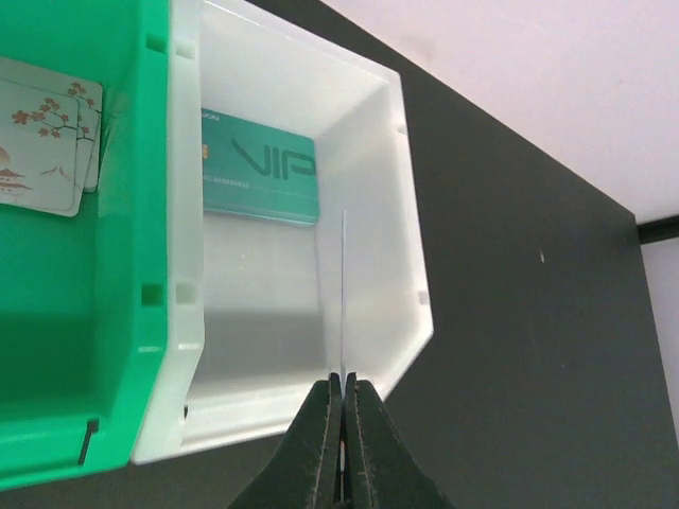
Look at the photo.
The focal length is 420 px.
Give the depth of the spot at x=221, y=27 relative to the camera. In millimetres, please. 171 millimetres
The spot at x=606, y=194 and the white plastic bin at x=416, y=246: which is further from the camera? the spot at x=606, y=194
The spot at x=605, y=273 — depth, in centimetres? 53.0 centimetres
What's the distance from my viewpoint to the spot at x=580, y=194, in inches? 21.2 inches
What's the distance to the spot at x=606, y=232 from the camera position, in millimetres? 562 millimetres
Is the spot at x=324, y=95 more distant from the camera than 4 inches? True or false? true
